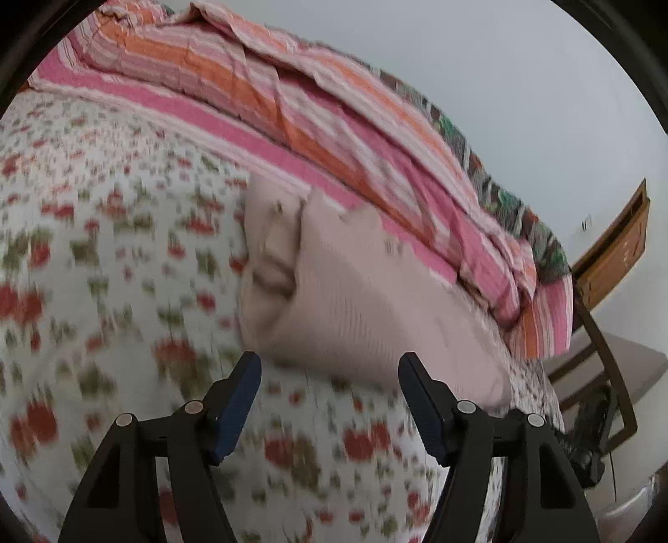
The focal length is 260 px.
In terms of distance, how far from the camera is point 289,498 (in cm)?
9.5

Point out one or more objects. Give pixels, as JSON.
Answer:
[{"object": "pale pink knit garment", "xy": [334, 293]}, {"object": "floral bedsheet", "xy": [105, 251]}, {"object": "wooden chair", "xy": [606, 368]}]

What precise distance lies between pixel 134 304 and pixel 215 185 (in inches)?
6.54

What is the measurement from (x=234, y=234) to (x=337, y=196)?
0.23 m

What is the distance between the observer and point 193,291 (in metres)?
0.14

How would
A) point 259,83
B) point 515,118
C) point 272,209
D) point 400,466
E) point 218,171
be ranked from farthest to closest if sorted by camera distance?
point 515,118, point 259,83, point 218,171, point 272,209, point 400,466

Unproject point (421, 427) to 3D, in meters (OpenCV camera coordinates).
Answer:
(0.034, 0.051, 0.080)

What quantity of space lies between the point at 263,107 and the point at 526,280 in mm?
741

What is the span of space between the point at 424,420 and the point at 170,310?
13.4 centimetres

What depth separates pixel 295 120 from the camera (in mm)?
323

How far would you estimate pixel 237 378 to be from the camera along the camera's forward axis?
8.8cm

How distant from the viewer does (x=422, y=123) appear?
0.39 meters

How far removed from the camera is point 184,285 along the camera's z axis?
0.14 meters

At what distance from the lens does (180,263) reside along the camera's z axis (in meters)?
0.15

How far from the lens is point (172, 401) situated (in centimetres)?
9.4

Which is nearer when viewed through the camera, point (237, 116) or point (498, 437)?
point (498, 437)

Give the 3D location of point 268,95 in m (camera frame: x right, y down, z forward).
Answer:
(-0.092, -0.290, 0.293)

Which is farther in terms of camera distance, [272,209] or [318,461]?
[272,209]
